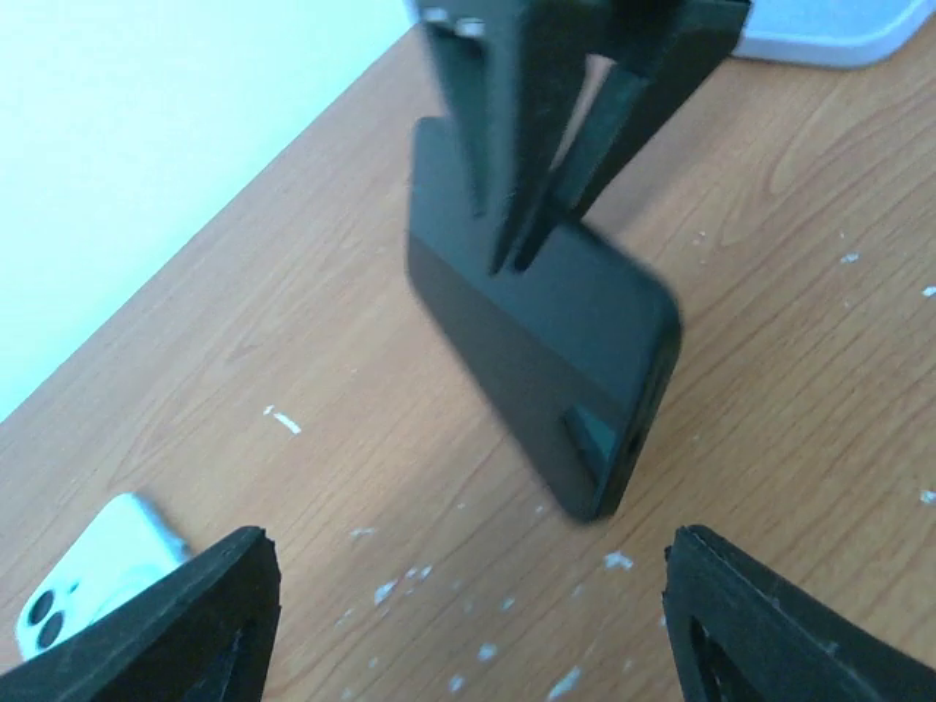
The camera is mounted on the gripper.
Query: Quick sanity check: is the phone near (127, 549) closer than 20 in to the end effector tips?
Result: yes
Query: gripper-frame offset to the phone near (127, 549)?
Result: left: 6.1 in, down: 4.6 in and forward: 4.8 in
